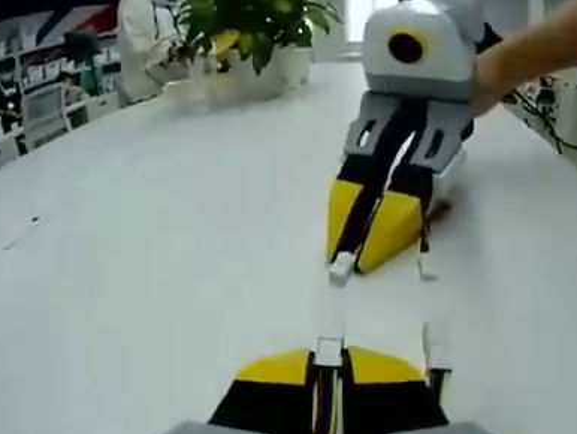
Tell me the distance from the viewpoint to the point at (532,172). [inches] Roughly is fine. Answer: about 10 inches
Between the leafy potted plant seen at (250,18) and the wide white table seen at (82,282), what's the distance in inches? Roughly is fine. Answer: about 23 inches
what is distance of the leafy potted plant seen at (250,18) to the camera
[inches] Roughly is fine. Answer: about 22 inches
